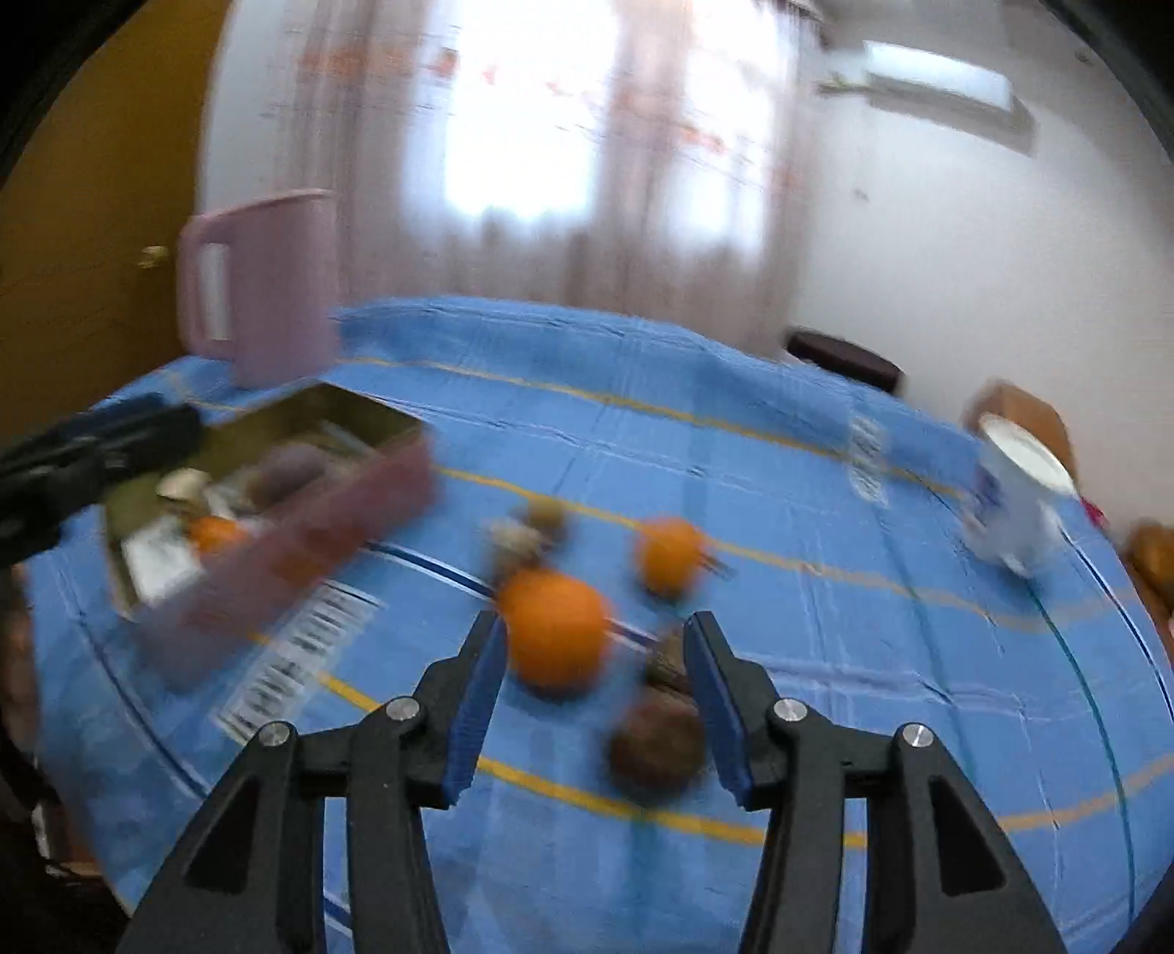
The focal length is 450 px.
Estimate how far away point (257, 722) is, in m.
0.126
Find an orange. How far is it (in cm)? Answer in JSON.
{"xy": [556, 617], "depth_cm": 15.9}
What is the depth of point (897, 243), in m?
1.624
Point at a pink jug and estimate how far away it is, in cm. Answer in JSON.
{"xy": [279, 296], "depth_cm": 34.5}
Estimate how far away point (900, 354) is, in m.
1.854
